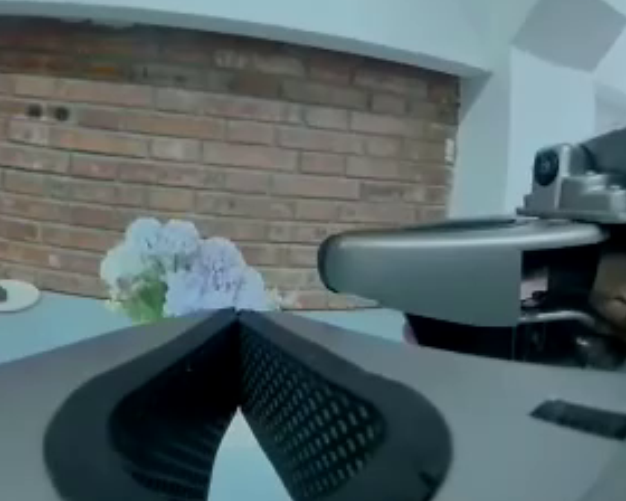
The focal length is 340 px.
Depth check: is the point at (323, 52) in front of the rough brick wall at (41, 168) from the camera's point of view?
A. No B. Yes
A.
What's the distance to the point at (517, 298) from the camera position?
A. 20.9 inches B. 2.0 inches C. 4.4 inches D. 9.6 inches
C.
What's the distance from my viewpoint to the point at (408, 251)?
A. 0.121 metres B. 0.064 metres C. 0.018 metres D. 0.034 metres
A.
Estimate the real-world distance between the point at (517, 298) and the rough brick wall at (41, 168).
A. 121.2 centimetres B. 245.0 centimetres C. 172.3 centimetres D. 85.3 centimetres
D.
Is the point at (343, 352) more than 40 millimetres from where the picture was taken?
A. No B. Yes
B.
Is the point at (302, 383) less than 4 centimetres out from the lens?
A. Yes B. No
B.
